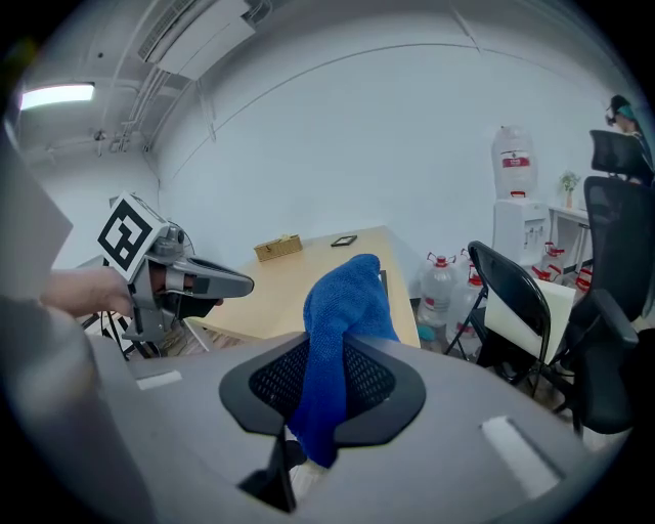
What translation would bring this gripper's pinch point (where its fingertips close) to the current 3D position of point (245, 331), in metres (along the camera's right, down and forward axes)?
(-0.199, 0.131, 0.237)

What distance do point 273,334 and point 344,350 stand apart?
10.98 inches

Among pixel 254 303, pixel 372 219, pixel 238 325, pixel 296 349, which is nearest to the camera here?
pixel 296 349

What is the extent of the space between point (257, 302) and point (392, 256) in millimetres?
503

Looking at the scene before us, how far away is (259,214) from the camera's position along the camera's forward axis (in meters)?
1.35

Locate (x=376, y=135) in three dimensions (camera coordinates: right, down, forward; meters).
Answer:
(0.334, -0.834, 0.864)

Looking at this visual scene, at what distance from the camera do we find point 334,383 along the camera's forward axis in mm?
86

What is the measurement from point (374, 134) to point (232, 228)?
5.183ft

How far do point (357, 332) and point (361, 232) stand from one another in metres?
0.99

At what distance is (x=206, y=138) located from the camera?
122.3cm

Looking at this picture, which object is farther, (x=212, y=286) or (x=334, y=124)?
(x=334, y=124)

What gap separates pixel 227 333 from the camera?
0.36 m

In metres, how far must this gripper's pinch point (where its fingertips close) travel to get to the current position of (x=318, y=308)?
0.02

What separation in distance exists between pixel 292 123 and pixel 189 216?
73.04 inches

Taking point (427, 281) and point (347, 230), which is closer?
point (427, 281)

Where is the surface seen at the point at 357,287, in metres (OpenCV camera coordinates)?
(0.023, 0.021, 0.111)

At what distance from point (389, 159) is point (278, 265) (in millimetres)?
988

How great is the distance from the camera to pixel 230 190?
1.35m

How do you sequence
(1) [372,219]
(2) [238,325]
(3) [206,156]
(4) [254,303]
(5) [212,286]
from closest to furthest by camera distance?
(5) [212,286] → (2) [238,325] → (4) [254,303] → (1) [372,219] → (3) [206,156]

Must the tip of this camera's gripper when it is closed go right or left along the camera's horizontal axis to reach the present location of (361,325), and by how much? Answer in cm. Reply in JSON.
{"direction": "right", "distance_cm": 3.2}

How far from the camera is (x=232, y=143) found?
1160 mm

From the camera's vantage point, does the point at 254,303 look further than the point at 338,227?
No

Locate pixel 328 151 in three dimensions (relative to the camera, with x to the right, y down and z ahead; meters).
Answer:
(0.008, -0.771, 0.994)

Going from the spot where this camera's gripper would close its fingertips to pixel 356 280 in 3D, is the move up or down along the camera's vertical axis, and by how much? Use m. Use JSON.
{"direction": "up", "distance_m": 0.036}

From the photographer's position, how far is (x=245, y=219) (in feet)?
4.66

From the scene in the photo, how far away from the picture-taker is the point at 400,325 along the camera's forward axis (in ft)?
0.82

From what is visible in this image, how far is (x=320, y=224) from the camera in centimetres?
122.4
